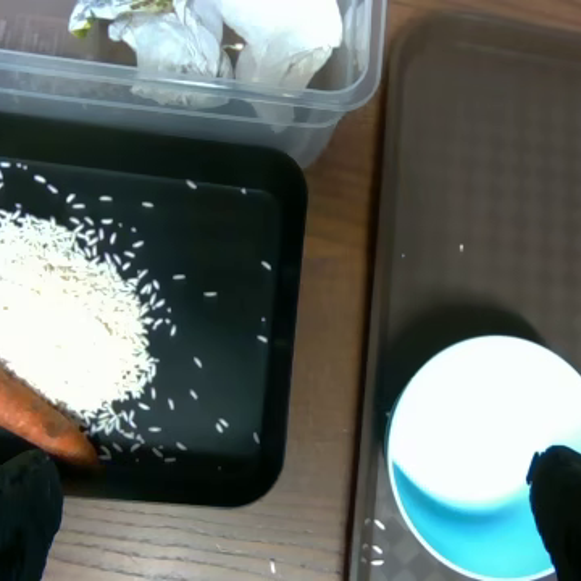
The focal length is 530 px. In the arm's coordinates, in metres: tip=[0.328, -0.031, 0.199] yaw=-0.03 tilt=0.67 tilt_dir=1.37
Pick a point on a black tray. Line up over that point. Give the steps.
Black tray: pixel (223, 372)
Where the gripper would land: (238, 424)
Error right in the picture ≈ -0.009 m
Error up in the picture ≈ 0.029 m
Picture right, in the arm's axes = (cos(yaw), sin(yaw)) = (cos(-0.03), sin(-0.03)) = (1.000, -0.030)
Picture up, in the arm's axes = (-sin(yaw), cos(yaw)) = (0.030, 1.000)
Move = error right × picture right + error up × picture up = -0.009 × (1.000, -0.030) + 0.029 × (0.030, 1.000) = (-0.008, 0.029) m
New position = tip + move = (0.328, -0.031) + (-0.008, 0.029) = (0.320, -0.002) m
Distance to move = √((-0.008)² + 0.029²) = 0.030 m
Lined up to begin with (within 0.02 m)? 0.030 ≥ 0.02, so no
